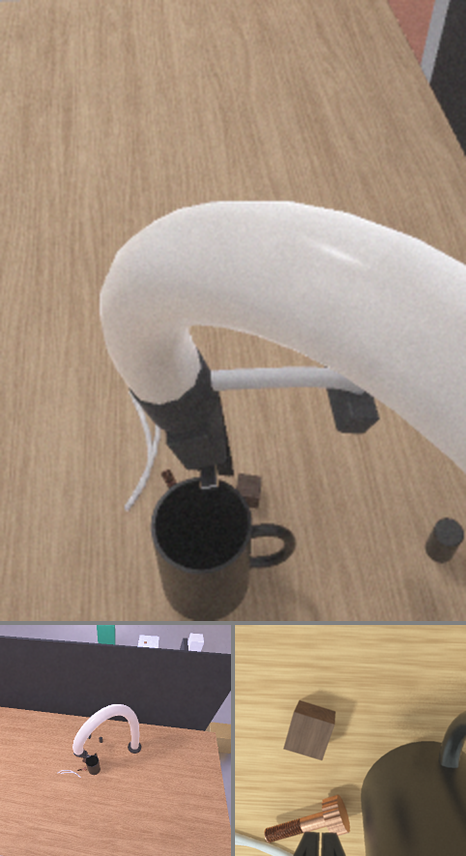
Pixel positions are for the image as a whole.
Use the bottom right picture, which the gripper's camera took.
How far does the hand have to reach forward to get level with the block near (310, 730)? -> Approx. 5.9 centimetres.
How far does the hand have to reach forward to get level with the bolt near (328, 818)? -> Approx. 4.4 centimetres.
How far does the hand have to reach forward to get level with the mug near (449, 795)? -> Approx. 1.9 centimetres.
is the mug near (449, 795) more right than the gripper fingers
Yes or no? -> yes
